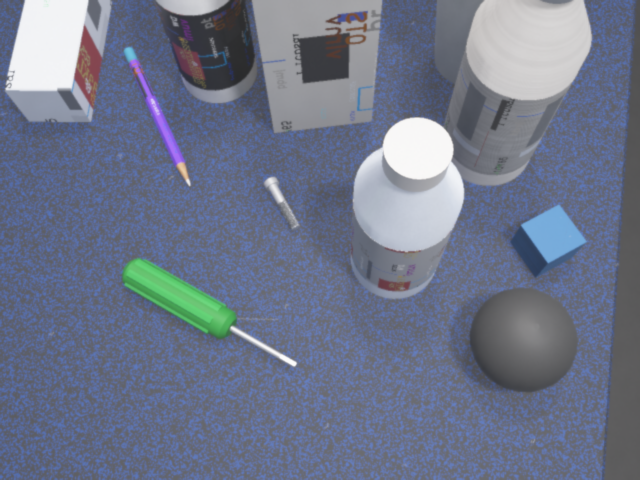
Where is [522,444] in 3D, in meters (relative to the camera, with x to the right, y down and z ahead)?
(0.113, 0.114, 0.379)

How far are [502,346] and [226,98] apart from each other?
246 mm

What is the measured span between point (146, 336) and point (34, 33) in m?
0.213

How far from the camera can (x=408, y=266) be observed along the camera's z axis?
14.07 inches

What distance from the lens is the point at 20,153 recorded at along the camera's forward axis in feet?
1.496

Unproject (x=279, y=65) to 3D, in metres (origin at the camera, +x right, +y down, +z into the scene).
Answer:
(-0.023, -0.100, 0.389)

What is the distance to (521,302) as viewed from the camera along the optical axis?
355mm

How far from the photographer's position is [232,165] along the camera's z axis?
1.472ft

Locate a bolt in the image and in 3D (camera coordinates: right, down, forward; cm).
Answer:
[281,202], at (-2.4, -2.4, 43.0)

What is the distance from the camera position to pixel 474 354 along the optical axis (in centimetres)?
37.0

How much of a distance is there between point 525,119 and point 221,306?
7.85 inches

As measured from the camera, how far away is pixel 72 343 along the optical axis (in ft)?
1.335

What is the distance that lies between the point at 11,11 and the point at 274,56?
0.244m

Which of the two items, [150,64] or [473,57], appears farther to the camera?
[150,64]

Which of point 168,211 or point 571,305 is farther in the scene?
point 168,211

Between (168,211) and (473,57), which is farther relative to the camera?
(168,211)

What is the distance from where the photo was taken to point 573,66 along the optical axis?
13.06 inches

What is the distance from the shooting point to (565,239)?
0.395 m

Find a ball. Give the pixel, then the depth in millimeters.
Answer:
[523, 339], 345 millimeters
